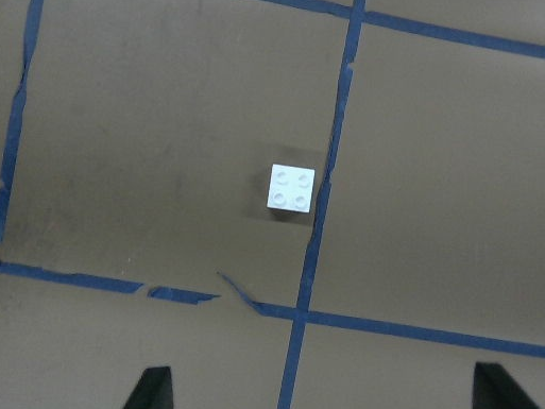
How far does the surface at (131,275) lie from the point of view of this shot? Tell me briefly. 38.2 cm from the camera.
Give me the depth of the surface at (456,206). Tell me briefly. Looks like 38.9 cm.
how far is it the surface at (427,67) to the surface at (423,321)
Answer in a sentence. It's about 20.1 cm.
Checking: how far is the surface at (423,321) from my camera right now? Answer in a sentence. That's 39.3 cm.
